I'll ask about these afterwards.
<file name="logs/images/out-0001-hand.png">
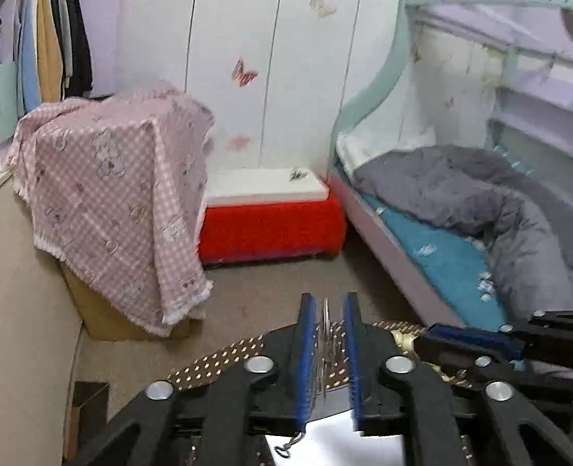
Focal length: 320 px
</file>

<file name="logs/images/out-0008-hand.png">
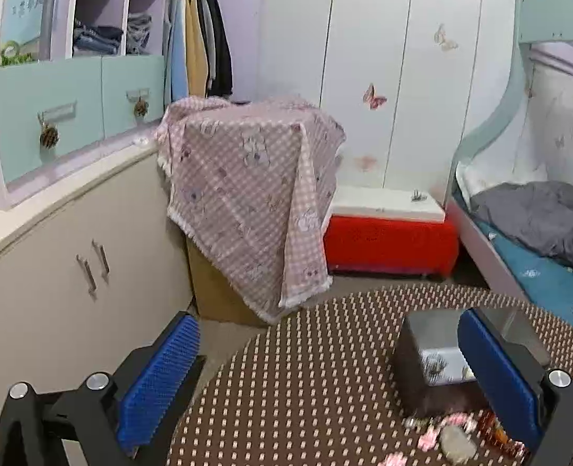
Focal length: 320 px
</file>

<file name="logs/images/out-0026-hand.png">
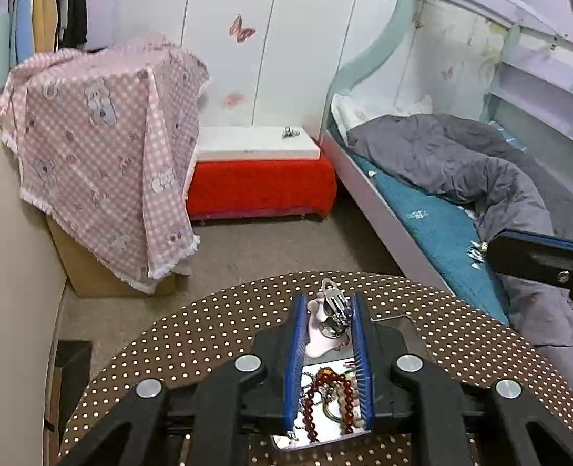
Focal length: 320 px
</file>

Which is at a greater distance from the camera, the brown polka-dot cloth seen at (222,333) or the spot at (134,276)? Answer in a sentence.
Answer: Between the brown polka-dot cloth seen at (222,333) and the spot at (134,276), the greater distance from the camera belongs to the spot at (134,276).
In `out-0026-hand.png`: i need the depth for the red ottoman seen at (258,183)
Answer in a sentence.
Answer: The camera is separated from the red ottoman seen at (258,183) by 142.5 cm.
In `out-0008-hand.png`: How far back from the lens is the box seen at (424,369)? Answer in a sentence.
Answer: The estimated depth of the box seen at (424,369) from the camera is 23.5 cm.
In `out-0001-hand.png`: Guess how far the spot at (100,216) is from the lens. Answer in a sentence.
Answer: Measured from the camera, the spot at (100,216) is 84.1 cm away.
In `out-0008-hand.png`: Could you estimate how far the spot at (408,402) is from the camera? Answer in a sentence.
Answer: The range from the camera to the spot at (408,402) is 26.0 cm.
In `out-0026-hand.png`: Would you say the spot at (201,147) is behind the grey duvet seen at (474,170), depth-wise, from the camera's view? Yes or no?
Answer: yes
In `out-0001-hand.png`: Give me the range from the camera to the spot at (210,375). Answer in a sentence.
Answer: The spot at (210,375) has a depth from the camera of 33.1 cm.
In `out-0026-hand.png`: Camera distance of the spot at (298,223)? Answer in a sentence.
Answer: Looking through the camera, the spot at (298,223) is about 163.6 cm away.
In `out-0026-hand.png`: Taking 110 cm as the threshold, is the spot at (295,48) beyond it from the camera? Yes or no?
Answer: yes
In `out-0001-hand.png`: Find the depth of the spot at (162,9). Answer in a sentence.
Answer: Seen from the camera, the spot at (162,9) lies at a depth of 112.7 cm.
